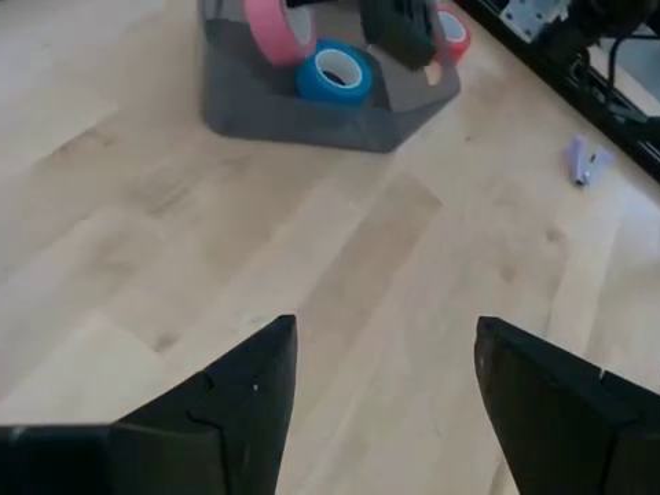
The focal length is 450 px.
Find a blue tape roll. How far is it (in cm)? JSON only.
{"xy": [333, 76], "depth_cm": 35.7}
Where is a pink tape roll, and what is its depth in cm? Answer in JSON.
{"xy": [281, 26], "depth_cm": 30.0}
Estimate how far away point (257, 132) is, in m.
0.34
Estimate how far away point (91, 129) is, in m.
0.30
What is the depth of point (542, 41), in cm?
55.4
